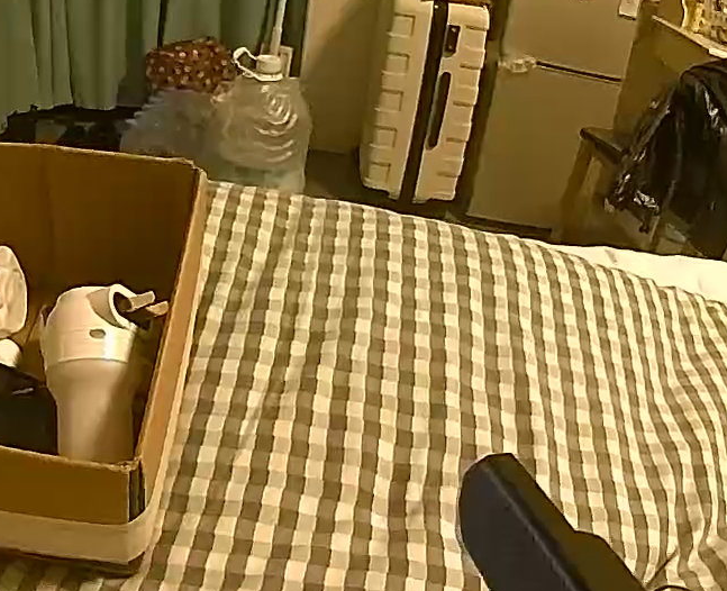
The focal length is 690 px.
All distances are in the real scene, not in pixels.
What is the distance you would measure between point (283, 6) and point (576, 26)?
0.939 metres

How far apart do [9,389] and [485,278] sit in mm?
313

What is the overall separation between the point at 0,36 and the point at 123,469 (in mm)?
2056

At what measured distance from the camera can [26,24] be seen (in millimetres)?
1932

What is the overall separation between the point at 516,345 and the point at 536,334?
0.023 metres

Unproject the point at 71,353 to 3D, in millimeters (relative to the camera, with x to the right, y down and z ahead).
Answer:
(-121, 25, 272)

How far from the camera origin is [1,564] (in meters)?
0.278

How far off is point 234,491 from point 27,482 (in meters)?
0.127

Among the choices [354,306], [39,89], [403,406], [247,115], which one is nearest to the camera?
[403,406]

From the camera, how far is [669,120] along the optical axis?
1238 millimetres

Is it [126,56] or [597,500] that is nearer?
[597,500]

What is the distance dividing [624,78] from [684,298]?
1565 millimetres

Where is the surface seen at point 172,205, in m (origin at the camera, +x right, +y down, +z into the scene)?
(-0.102, -0.049, 0.361)

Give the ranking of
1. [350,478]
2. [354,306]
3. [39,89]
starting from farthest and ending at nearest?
[39,89], [354,306], [350,478]

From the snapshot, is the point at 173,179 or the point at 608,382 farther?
the point at 608,382

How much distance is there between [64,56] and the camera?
208.8 cm

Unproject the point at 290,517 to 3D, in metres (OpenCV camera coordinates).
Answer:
(-0.032, 0.109, 0.329)

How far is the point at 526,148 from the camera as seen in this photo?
6.351 ft

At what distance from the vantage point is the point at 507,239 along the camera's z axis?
1.719 feet

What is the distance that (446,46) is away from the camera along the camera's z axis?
173.0cm

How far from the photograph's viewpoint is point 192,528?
1.037 feet

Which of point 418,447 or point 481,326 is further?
point 481,326

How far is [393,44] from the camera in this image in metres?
1.732
